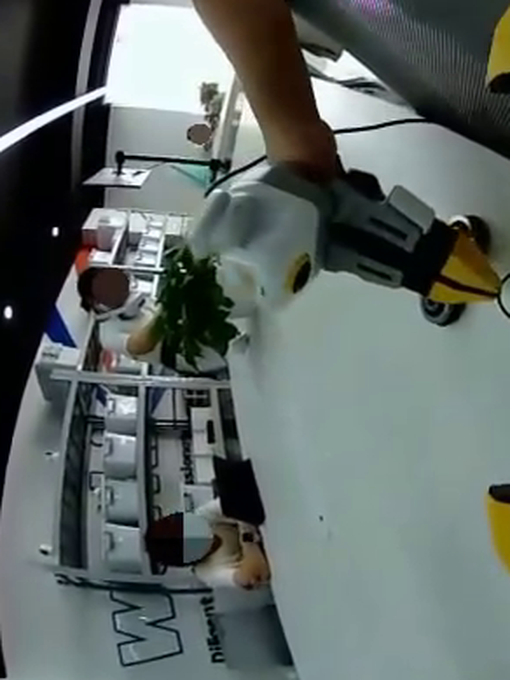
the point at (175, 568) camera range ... 2.25 meters
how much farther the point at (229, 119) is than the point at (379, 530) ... 2.82 meters
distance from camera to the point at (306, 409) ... 0.66 meters
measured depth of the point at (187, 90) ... 4.61 meters
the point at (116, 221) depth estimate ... 4.65 meters
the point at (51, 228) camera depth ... 4.41 meters
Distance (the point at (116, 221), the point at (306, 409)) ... 4.79 meters
